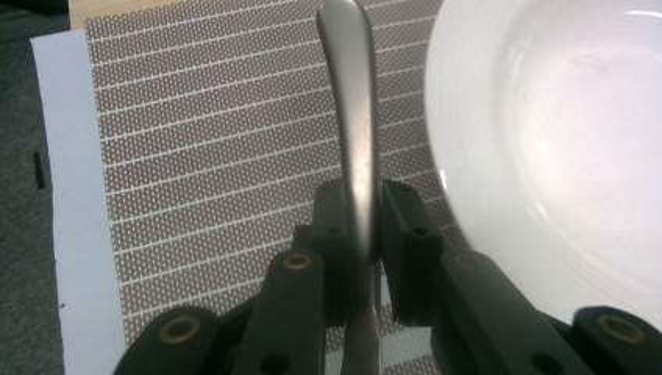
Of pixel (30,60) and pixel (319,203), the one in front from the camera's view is pixel (319,203).
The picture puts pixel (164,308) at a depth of 0.13 m.
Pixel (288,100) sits 0.15 m from the camera.
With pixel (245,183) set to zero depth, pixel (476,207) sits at -0.03 m.
